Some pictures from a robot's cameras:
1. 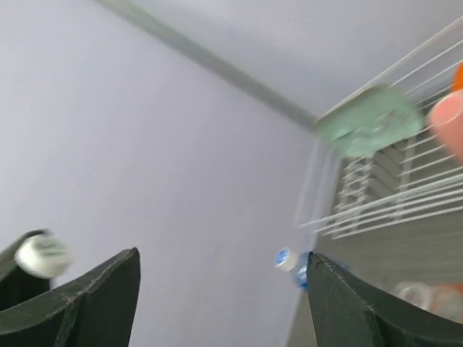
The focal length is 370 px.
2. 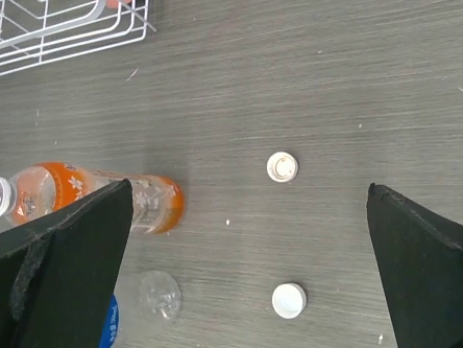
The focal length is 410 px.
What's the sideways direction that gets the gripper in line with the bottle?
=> left
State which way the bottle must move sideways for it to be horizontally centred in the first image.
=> left
